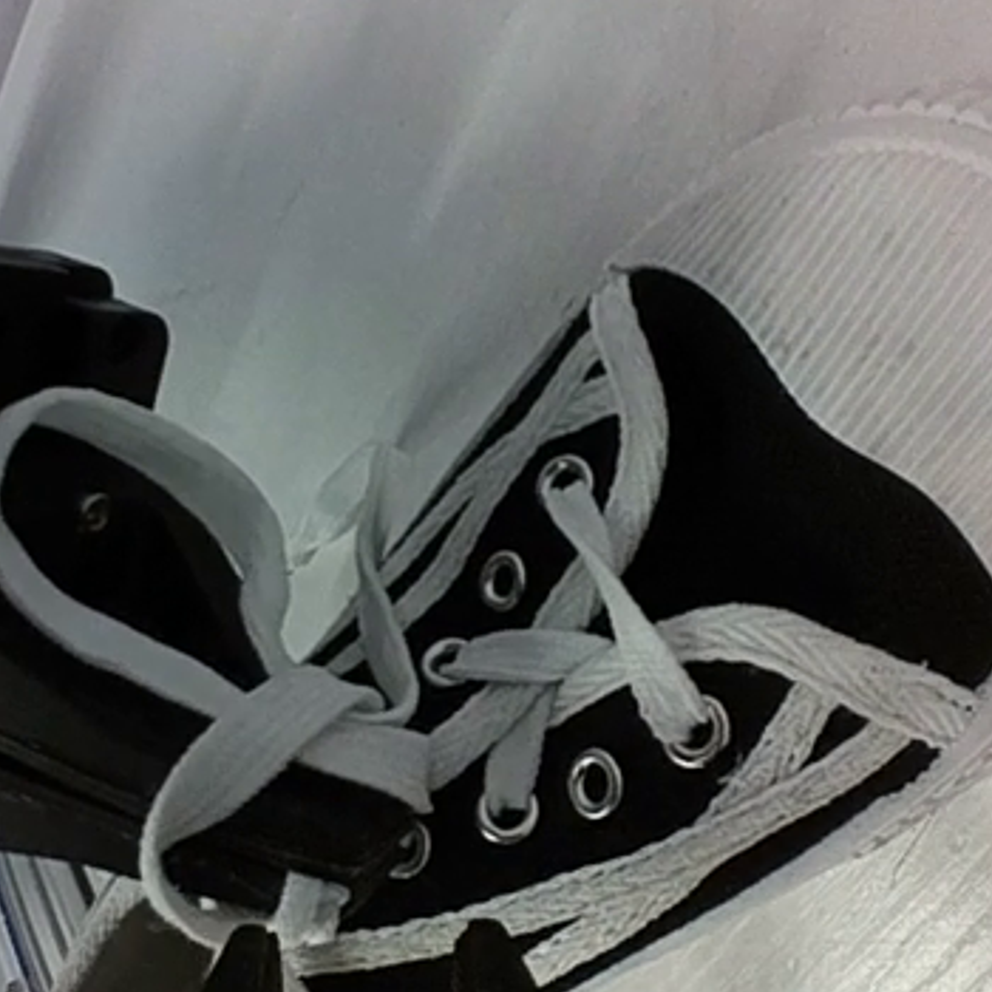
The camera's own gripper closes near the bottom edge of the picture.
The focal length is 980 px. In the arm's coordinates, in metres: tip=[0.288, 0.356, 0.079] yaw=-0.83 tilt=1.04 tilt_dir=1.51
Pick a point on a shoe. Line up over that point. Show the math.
Shoe: at (854, 474)
Spot straight below the gripper: (560, 905)
Gap right in the picture ≈ 0.037 m
Gap up in the picture ≈ 0.050 m
Picture right, in the arm's axes = (cos(yaw), sin(yaw)) = (cos(-0.83), sin(-0.83)) = (0.675, -0.738)
Picture up, in the arm's axes = (-sin(yaw), cos(yaw)) = (0.738, 0.675)
Move = gap right · picture right + gap up · picture up = 0.037 · (0.675, -0.738) + 0.050 · (0.738, 0.675) = (0.062, 0.006) m
Goal = tip + move = (0.288, 0.356) + (0.062, 0.006) = (0.350, 0.362) m
Distance to move = √(0.062² + 0.006²) = 0.062 m
Lined up already (within 0.02 m)? 0.062 ≥ 0.02, so no
